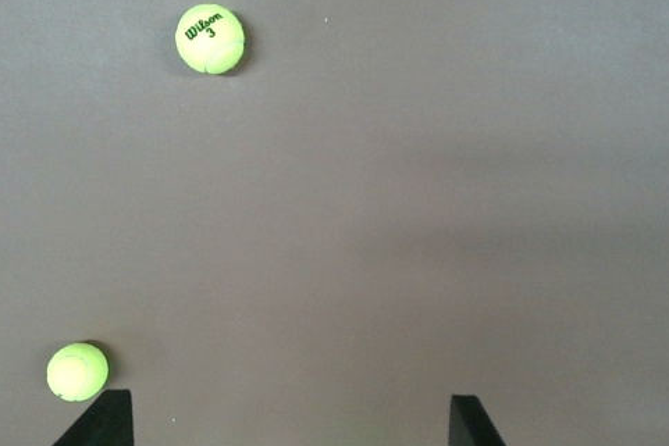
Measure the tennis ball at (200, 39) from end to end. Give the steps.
True span ≈ 6.7 cm
Endpoints: (175, 39), (244, 39)
Span in the image = 244 - 175 = 69 px
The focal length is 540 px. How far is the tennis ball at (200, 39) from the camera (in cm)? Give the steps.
Distance = focal length · true span / span in the image = 540 · 6.7 / 69 = 52.4 cm
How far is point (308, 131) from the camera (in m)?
0.611
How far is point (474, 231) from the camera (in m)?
0.646
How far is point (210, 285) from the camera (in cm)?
65.4
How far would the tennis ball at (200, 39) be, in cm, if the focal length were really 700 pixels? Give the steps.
Distance = focal length · true span / span in the image = 700 · 6.7 / 69 = 68.0 cm
